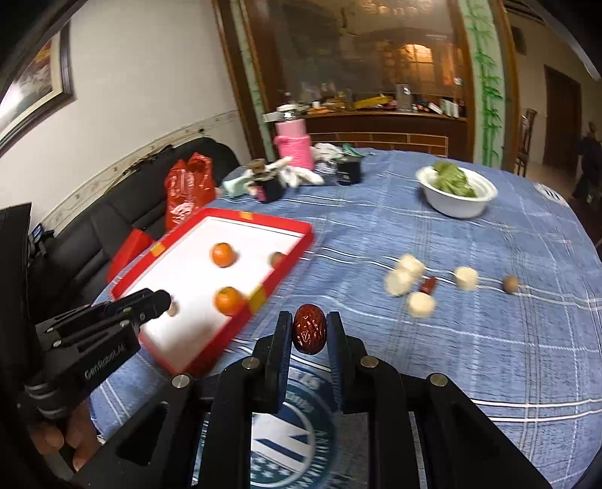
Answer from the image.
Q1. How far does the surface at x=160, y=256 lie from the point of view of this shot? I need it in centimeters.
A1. Roughly 37.3 centimetres.

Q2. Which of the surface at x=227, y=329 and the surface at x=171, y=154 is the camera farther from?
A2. The surface at x=171, y=154.

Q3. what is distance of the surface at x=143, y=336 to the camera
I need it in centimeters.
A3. Roughly 24.3 centimetres.

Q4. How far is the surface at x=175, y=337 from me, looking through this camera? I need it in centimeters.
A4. Roughly 23.8 centimetres.

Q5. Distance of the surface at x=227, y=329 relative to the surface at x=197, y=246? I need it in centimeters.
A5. Roughly 22.0 centimetres.

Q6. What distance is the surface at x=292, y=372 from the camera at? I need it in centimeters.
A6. Roughly 19.3 centimetres.

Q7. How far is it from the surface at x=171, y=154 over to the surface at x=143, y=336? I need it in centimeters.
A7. Roughly 132.4 centimetres.

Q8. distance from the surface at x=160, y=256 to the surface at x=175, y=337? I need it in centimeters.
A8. Roughly 20.4 centimetres.

